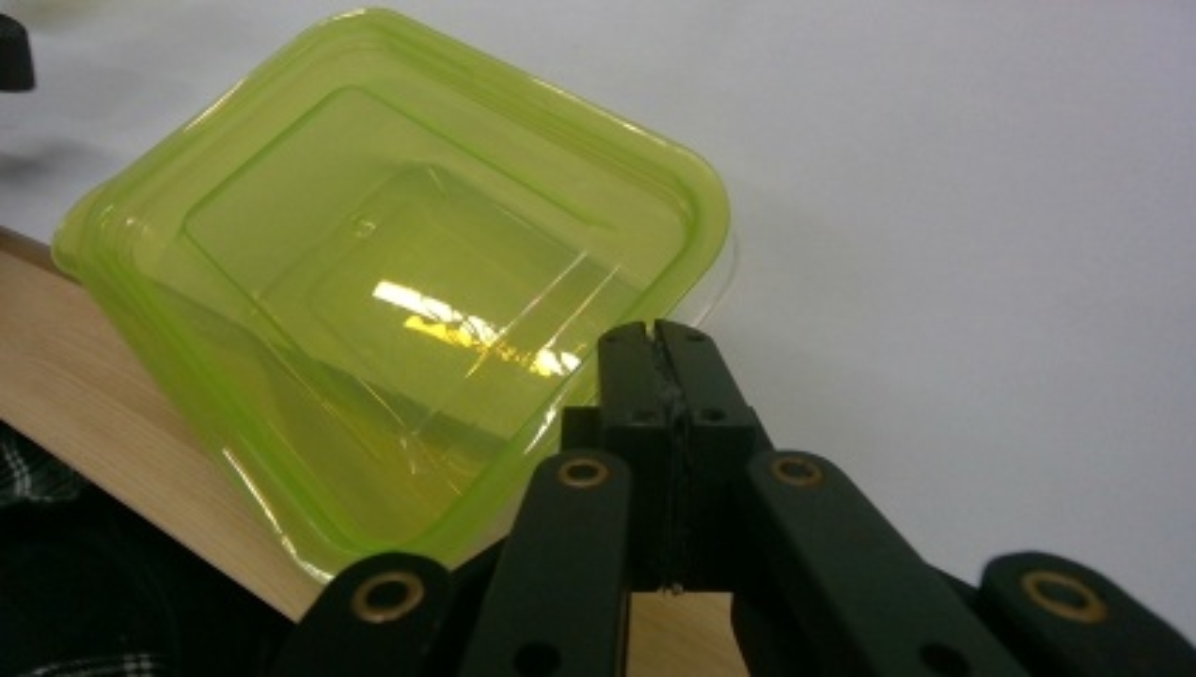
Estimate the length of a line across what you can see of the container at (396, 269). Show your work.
Actual span ≈ 16.4 cm
Edges: (207, 433), (606, 114)
Apparent span = sqrt((606 - 207)^2 + (433 - 114)^2) = 511 px
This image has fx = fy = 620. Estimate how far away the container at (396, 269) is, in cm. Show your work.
Depth = focal length * actual span / apparent span = 620 * 16.4 / 511 = 19.9 cm
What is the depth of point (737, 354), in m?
0.168
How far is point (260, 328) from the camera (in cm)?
20.1
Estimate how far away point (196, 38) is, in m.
0.298
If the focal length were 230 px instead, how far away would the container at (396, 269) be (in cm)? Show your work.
Depth = focal length * actual span / apparent span = 230 * 16.4 / 511 = 7.4 cm
